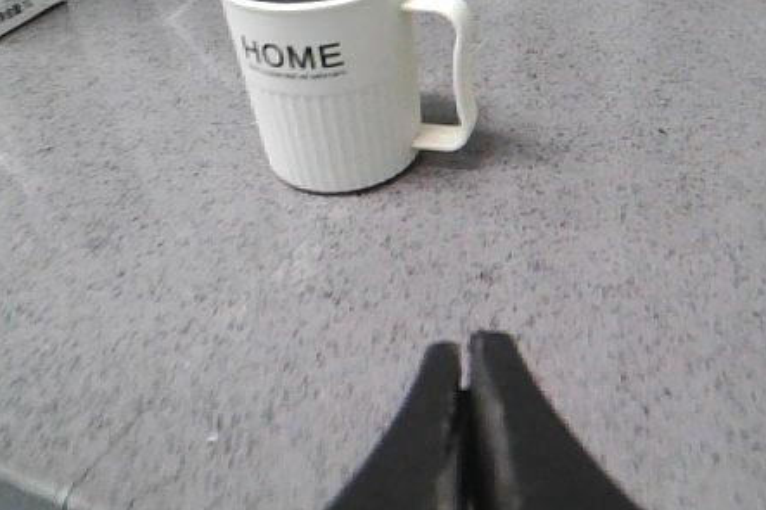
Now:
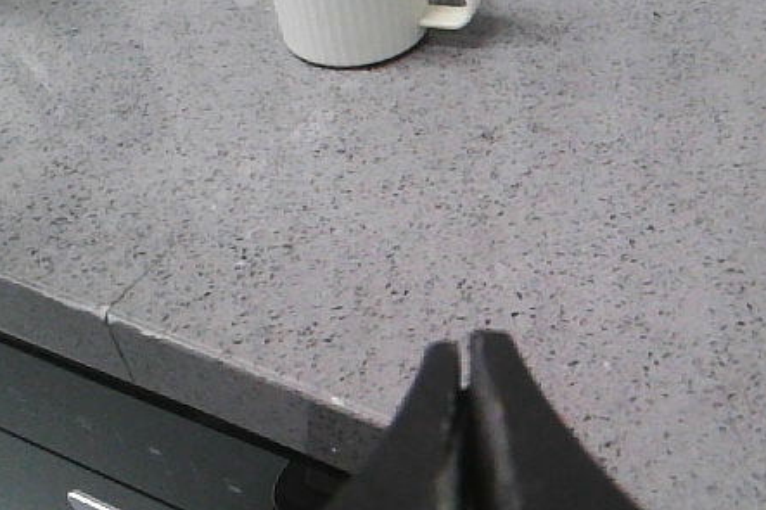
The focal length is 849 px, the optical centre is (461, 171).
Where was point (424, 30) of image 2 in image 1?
[417, 151]
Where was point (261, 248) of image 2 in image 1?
[238, 417]
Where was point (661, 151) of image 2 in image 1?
[673, 296]
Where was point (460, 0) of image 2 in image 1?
[455, 121]
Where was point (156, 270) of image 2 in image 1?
[122, 445]
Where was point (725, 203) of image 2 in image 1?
[746, 362]
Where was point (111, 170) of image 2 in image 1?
[79, 318]
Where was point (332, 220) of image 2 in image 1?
[317, 381]
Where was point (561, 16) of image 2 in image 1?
[561, 132]
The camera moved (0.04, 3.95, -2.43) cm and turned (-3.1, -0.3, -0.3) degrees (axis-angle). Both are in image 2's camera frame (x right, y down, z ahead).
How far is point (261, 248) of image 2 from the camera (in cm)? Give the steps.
In image 1: (238, 417)
Lens distortion: small
With the camera's turn undone = (238, 417) rotated by (3.1, 0.3, 0.3) degrees = (245, 367)
Parallax in y = 367 - 248 = 119 px
Pixels from centre = 367 - 171 = 196 px
Depth = (focal length · move down - pixels from centre · move ahead) / parallax = (849 · 3.95 - 196 · (-2.43)) / 119 = (3353.55 - (-476.28)) / 119 = 3829.83 / 119 = 32.2 cm
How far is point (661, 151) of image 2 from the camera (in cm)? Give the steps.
In image 1: (673, 296)
Lens distortion: small
With the camera's turn undone = (673, 296) rotated by (3.1, 0.3, 0.3) degrees = (676, 251)
Parallax in y = 251 - 151 = 100 px
Pixels from centre = 251 - 171 = 80 px
Depth = (focal length · move down - pixels from centre · move ahead) / parallax = (849 · 3.95 - 80 · (-2.43)) / 100 = (3353.55 - (-194.4)) / 100 = 3547.95 / 100 = 35.5 cm
